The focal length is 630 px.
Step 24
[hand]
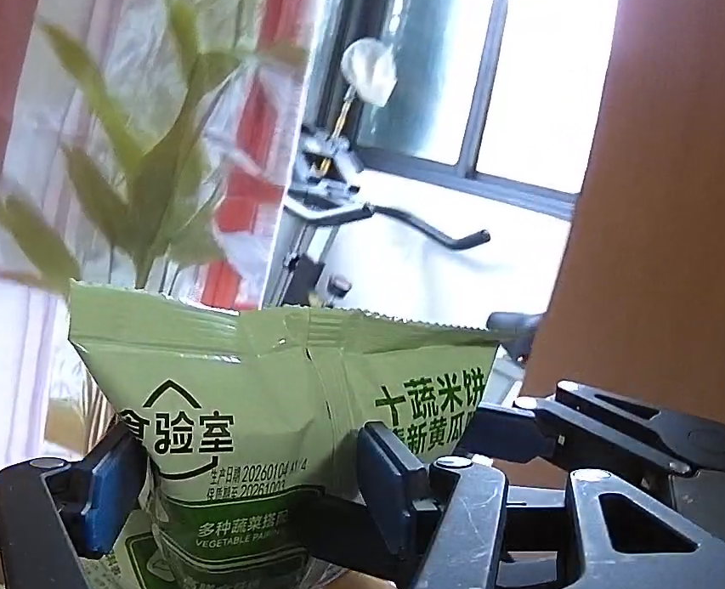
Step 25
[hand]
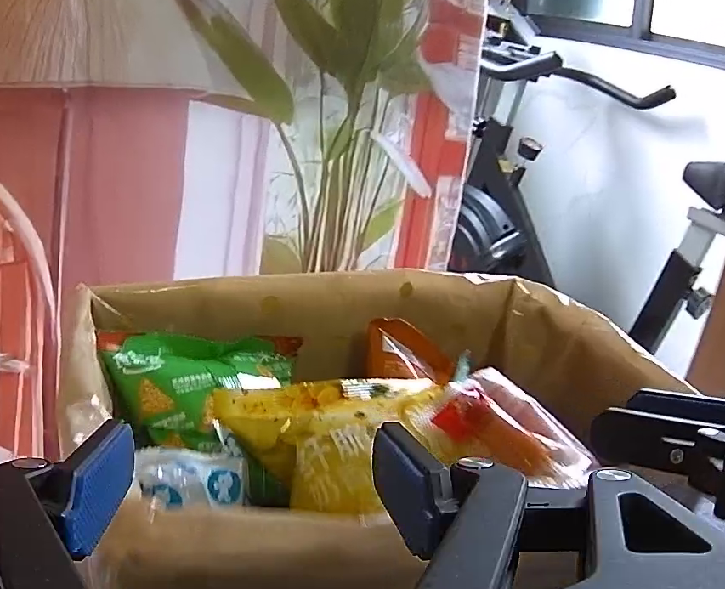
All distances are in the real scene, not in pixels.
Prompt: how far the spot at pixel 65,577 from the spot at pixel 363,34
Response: Just about 58.9 cm.

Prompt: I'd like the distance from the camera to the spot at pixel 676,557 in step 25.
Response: 7.1 cm.

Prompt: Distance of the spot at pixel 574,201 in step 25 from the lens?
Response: Roughly 155.4 cm from the viewpoint.

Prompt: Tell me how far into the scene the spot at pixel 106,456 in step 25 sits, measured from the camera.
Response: 10.7 cm or so.

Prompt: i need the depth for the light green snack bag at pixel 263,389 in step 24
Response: It's 13.3 cm away.

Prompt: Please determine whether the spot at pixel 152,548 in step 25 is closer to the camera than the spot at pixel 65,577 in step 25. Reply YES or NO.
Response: NO.

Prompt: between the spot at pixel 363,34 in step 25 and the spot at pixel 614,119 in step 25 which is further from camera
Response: the spot at pixel 614,119 in step 25

